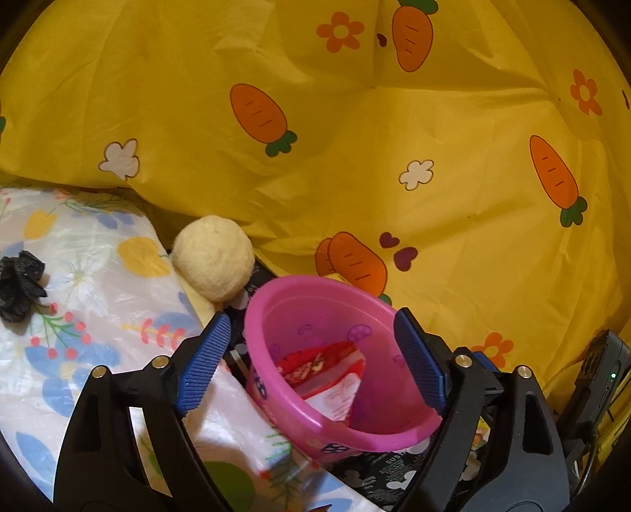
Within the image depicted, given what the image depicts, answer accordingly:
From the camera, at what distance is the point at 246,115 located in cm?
36.8

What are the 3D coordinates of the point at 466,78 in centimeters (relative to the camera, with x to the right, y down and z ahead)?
(27.5, -30.9, 27.6)

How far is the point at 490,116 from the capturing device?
11.36 inches

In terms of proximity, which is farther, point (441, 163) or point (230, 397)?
point (441, 163)

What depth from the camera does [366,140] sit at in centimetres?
44.1

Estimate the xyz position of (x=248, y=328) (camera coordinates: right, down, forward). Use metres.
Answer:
(-0.054, 0.065, 0.191)

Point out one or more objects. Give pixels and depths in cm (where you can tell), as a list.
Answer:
- pink plastic bowl (276, 315): 28.2 cm
- cream fuzzy ball (215, 262): 33.5 cm
- floral plastic sheet (79, 276)
- crumpled black bag (20, 288)

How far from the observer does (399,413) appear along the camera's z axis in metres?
0.23

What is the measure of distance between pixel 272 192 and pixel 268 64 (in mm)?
269

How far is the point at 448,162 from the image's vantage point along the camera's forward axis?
1.145ft

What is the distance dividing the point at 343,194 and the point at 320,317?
0.25 meters

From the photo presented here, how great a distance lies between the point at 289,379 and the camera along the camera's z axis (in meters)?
0.27

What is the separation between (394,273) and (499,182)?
262mm

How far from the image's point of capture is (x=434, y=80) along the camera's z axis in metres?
0.32

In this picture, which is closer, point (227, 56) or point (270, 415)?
point (270, 415)

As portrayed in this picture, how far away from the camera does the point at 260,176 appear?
471 mm

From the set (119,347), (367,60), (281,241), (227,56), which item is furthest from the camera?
(281,241)

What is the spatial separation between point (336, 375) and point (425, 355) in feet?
0.80
